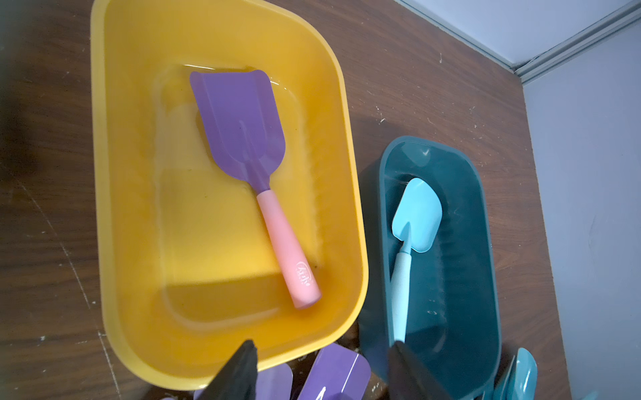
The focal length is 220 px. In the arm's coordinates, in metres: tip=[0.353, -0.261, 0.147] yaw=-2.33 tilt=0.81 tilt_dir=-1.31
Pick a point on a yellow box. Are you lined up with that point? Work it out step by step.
Yellow box: pixel (114, 208)
Spot straight below the gripper: (253, 294)
Gap right in the picture ≈ -0.090 m
Gap up in the picture ≈ 0.056 m
Picture right, in the arm's axes = (cos(yaw), sin(yaw)) = (cos(-2.33), sin(-2.33)) = (-0.688, -0.725)
Picture up, in the arm's axes = (-sin(yaw), cos(yaw)) = (0.725, -0.688)
Move = gap right · picture right + gap up · picture up = -0.090 · (-0.688, -0.725) + 0.056 · (0.725, -0.688) = (0.103, 0.027) m
Goal = tip + move = (0.353, -0.261) + (0.103, 0.027) = (0.456, -0.234) m
Distance to move = √(0.103² + 0.027²) = 0.106 m
Lined up (within 0.02 m)? 0.106 ≥ 0.02, so no
